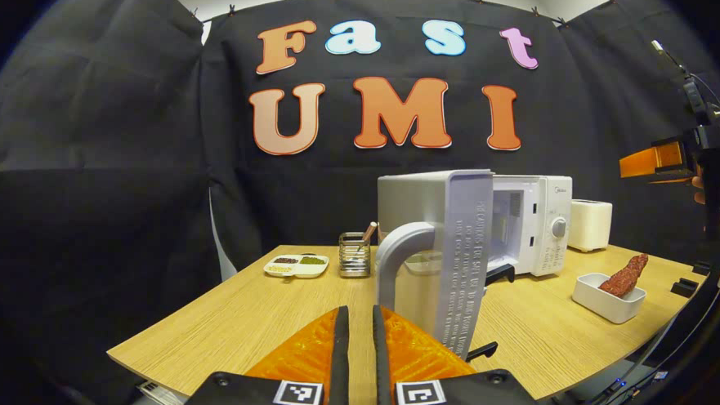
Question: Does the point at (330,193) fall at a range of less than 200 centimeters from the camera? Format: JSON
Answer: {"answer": true}

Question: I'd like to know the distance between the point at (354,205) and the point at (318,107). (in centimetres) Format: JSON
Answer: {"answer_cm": 46.0}

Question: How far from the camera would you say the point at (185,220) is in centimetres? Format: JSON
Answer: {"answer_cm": 81.3}

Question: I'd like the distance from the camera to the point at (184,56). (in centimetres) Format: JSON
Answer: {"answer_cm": 77.7}

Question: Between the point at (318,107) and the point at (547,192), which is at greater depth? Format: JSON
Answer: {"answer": "point at (318,107)"}

